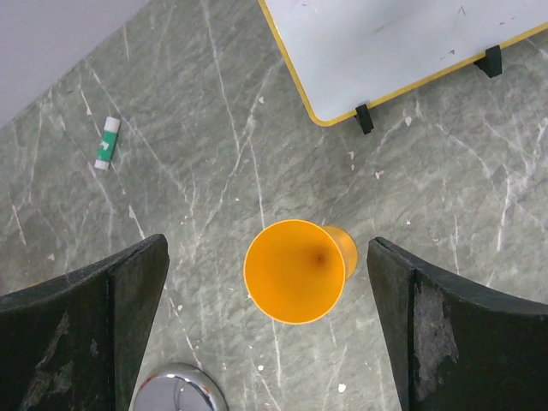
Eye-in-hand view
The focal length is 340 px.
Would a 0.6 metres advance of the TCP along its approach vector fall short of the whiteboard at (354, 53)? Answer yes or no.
No.
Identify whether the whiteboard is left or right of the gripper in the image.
Right.
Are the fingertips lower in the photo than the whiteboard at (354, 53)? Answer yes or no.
Yes.
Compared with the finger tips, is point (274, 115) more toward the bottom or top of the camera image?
Top.
